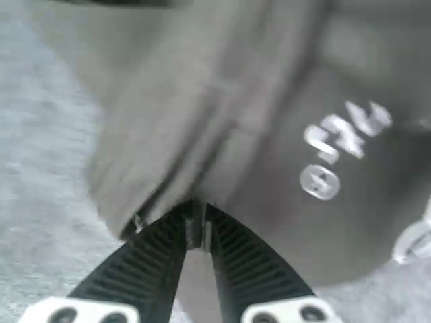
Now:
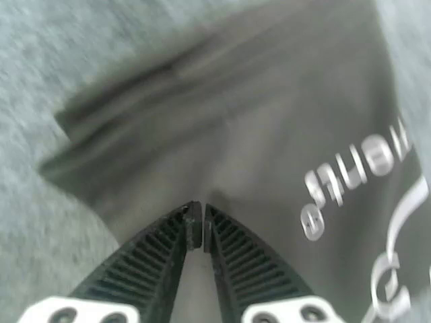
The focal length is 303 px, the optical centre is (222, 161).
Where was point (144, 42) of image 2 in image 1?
out of view
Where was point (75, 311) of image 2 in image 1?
on the gripper
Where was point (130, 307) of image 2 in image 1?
on the gripper
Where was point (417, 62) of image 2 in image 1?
out of view
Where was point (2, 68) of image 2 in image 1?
out of view
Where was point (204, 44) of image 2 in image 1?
out of view
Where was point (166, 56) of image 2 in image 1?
out of view
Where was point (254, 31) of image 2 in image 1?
out of view
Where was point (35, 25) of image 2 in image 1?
out of view
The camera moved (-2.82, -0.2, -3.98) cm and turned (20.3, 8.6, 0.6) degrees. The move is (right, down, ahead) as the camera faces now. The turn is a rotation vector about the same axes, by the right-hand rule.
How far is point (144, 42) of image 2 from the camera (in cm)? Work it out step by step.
In image 1: out of view, so can't triangulate
Depth by eye ≈ 14.4 cm
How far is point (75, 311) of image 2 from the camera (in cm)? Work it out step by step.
In image 1: it moves with the camera, so can't triangulate
Depth by eye ≈ 7.2 cm
